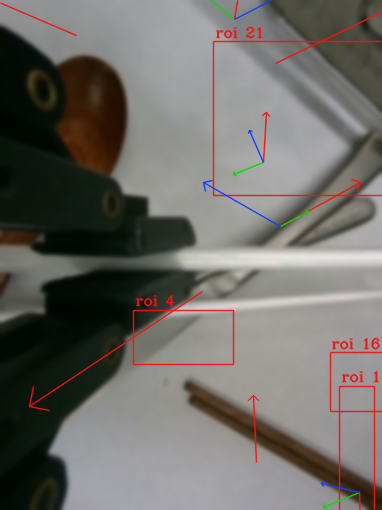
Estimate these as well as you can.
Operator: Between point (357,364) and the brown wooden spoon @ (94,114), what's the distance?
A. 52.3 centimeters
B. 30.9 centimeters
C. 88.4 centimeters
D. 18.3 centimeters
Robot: D. 18.3 centimeters
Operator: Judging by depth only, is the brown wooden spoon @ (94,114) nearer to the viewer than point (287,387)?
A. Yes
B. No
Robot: A. Yes
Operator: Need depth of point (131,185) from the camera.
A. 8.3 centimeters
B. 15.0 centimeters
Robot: B. 15.0 centimeters
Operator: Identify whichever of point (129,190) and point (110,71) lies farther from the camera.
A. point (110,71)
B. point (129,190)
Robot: B. point (129,190)
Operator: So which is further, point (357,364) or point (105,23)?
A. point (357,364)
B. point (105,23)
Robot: A. point (357,364)
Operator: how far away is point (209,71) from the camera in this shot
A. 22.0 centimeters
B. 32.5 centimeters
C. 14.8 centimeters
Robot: C. 14.8 centimeters
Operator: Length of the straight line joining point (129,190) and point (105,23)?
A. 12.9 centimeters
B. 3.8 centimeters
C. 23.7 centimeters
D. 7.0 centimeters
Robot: D. 7.0 centimeters
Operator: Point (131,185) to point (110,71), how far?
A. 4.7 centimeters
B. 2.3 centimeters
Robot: A. 4.7 centimeters
